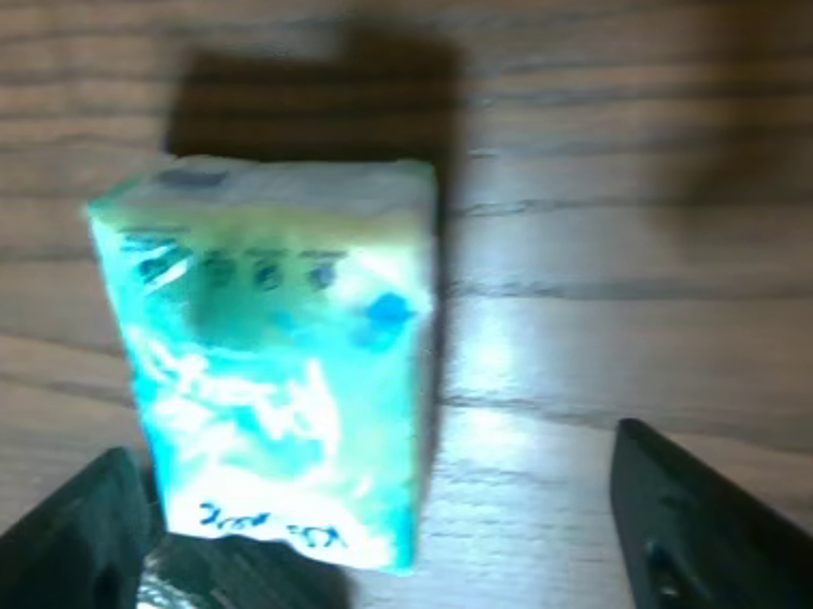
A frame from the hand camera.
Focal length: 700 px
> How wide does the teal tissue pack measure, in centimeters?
4.4 cm
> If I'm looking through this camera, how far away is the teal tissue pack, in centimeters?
9.6 cm
